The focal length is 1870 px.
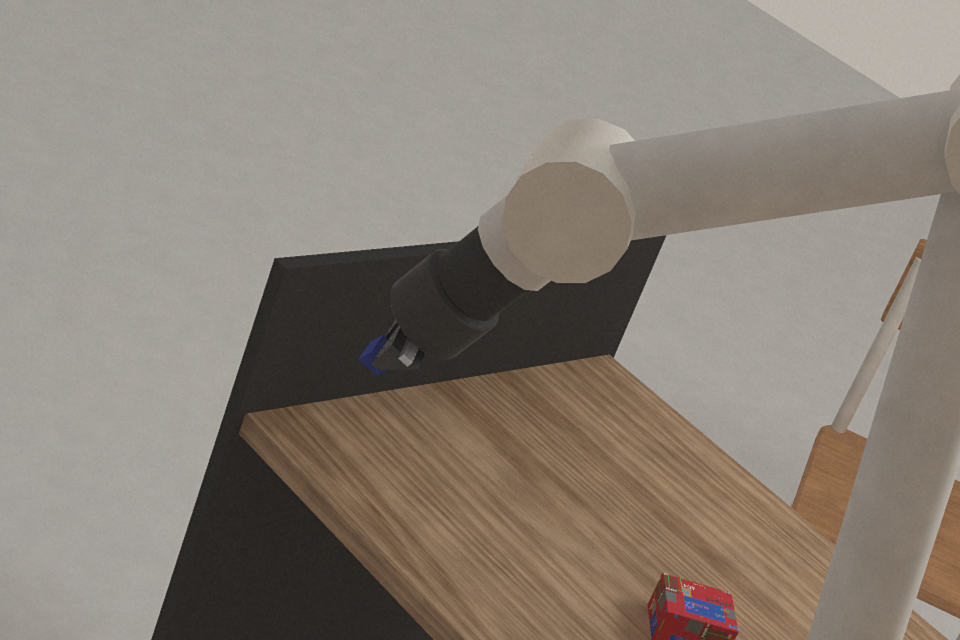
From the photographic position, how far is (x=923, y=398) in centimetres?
136.1

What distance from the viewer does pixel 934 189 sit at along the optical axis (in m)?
1.302

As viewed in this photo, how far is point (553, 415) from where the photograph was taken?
2.165 m

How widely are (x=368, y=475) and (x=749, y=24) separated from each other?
18.090ft

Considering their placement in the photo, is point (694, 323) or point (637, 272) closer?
point (637, 272)

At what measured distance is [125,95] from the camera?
4.713 m

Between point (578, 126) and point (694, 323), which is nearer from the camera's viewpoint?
point (578, 126)

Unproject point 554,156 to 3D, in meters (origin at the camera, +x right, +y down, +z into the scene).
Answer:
(0.053, -0.116, 1.320)

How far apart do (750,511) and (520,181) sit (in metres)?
0.910

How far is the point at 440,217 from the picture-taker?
15.469 feet

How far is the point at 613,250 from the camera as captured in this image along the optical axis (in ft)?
4.346

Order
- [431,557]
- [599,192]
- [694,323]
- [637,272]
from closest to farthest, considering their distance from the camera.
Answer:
[599,192] → [431,557] → [637,272] → [694,323]

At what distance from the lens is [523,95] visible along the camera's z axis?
5.670 m

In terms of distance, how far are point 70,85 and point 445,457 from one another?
2919 millimetres

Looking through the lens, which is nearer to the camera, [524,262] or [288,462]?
[524,262]

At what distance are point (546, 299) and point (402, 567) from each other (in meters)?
0.486

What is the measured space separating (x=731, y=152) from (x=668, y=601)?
0.654 metres

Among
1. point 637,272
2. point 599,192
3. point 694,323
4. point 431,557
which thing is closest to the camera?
point 599,192

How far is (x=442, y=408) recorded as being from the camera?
2.094 meters

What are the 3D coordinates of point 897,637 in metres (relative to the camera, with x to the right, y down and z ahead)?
(0.327, 0.248, 1.459)

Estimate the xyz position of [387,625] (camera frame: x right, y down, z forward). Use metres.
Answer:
(-0.118, 0.388, 2.370)

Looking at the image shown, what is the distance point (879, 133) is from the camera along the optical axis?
1.290 meters

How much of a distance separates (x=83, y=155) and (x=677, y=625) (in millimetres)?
2844
